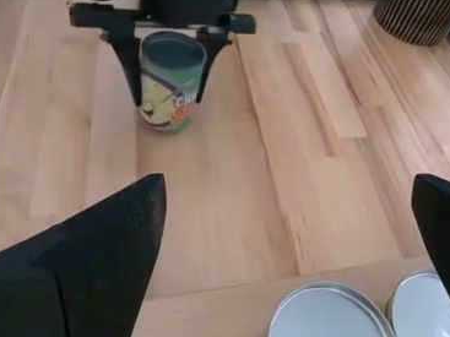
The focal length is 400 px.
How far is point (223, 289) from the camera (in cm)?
29.6
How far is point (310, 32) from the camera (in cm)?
61.5
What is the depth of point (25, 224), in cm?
34.0
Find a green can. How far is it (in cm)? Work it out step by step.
Pixel: (172, 50)
Edges: (141, 81), (200, 83)
Size in the image = √((200 − 141)² + (83 − 81)²) = 59 px
Real size ≈ 5.8 cm
Depth = focal length × real size / size in the image = 400 × 5.8 / 59 = 39.3 cm
